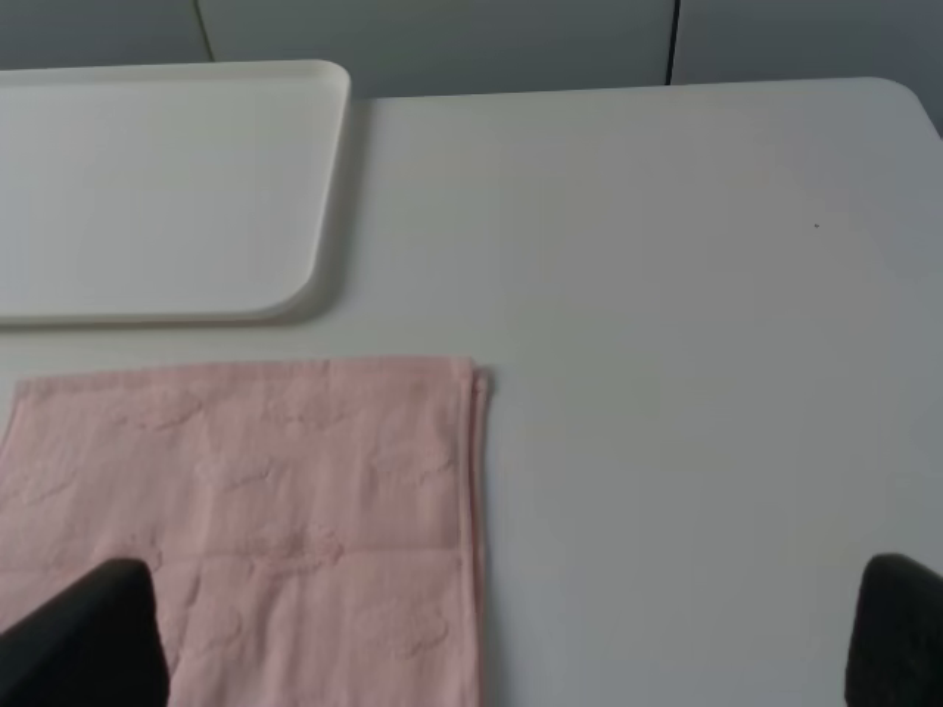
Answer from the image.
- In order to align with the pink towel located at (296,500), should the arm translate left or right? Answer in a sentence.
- In this image, the pink towel sits on the gripper's left.
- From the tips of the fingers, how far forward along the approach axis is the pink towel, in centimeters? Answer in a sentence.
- Looking down the gripper's axis, the fingertips are behind the pink towel by 25.2 centimetres.
